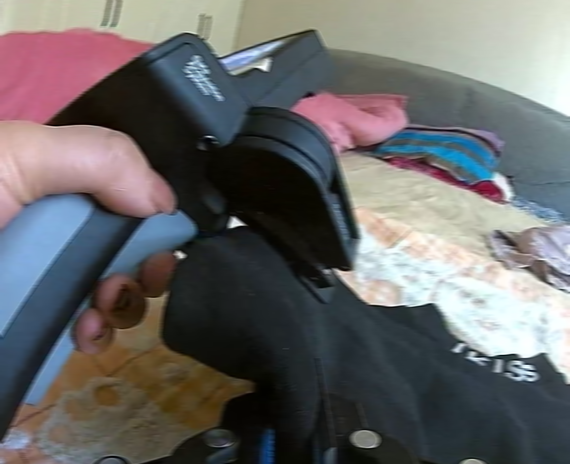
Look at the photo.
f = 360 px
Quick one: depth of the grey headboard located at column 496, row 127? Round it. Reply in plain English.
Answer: It's roughly 163 centimetres from the lens.
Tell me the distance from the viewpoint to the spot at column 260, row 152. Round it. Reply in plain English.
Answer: 10 centimetres.
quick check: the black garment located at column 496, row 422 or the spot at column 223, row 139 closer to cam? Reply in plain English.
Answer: The spot at column 223, row 139 is closest.
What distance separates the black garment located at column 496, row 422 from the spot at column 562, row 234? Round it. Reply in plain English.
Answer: I'd say 65 centimetres.
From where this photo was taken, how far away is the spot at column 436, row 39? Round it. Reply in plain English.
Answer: 186 centimetres from the camera.
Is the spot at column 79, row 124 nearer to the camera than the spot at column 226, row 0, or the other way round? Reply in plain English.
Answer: Closer: the spot at column 79, row 124
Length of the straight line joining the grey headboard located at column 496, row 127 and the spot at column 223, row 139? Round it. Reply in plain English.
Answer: It comes to 200 centimetres.
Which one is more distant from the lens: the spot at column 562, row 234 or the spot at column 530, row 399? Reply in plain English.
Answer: My answer is the spot at column 562, row 234.
